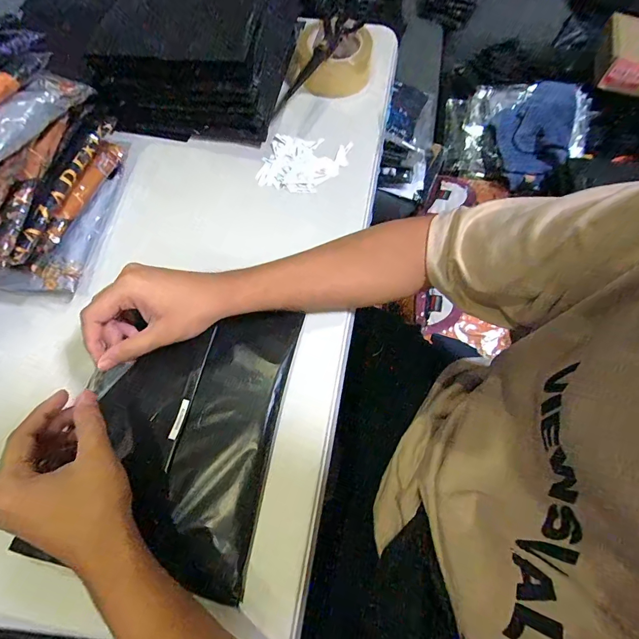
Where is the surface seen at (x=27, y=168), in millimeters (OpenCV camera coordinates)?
(-322, -166, 407)

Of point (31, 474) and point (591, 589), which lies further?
point (31, 474)

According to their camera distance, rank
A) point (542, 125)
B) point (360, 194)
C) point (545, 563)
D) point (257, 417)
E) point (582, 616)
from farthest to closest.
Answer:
point (542, 125)
point (360, 194)
point (257, 417)
point (545, 563)
point (582, 616)

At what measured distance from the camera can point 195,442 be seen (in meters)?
0.36

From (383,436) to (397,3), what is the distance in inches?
46.24

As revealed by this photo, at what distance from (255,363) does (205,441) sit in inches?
3.61

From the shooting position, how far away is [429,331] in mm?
804

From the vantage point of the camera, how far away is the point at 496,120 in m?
0.88

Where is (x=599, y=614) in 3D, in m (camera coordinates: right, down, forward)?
(0.158, 0.167, 0.209)

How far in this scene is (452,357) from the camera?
2.094 ft

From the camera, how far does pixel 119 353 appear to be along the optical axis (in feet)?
1.10

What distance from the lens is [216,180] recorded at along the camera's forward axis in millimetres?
530

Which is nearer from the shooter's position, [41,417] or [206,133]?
[41,417]

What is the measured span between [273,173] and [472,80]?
1.06 meters

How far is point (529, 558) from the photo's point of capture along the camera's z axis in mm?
259

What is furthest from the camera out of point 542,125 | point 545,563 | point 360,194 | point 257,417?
point 542,125

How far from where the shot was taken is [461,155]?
36.86 inches

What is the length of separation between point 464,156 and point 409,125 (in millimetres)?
185

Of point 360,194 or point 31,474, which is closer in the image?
point 31,474

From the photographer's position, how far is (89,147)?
0.48m

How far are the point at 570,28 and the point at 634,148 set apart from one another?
434 millimetres

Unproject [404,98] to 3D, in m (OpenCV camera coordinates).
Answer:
(0.187, -0.484, 0.809)

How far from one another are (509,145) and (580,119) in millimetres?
171
